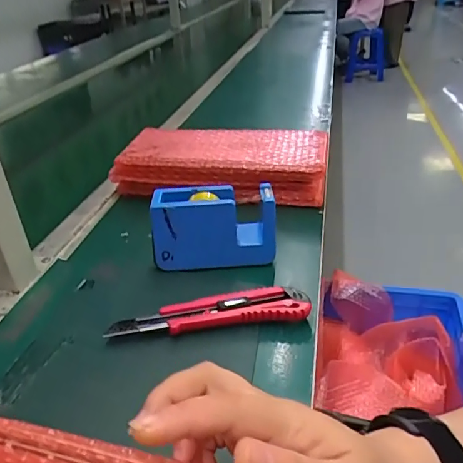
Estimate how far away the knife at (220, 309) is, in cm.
41.9
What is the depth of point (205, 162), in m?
0.624
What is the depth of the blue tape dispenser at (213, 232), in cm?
50.0
